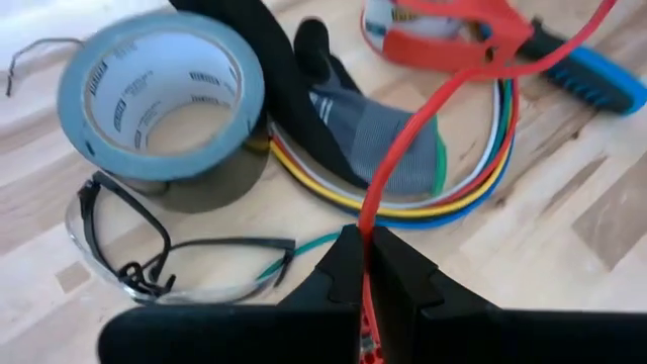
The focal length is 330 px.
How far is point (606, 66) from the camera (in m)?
0.28
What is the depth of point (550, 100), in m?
0.30
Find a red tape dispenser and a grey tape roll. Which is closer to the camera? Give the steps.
Red tape dispenser: at (409, 26), depth ~ 25.0 cm
Grey tape roll: at (163, 62), depth ~ 20.4 cm
Compare the depths: 20.4 < 25.0
Closer: grey tape roll
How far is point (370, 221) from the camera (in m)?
0.10
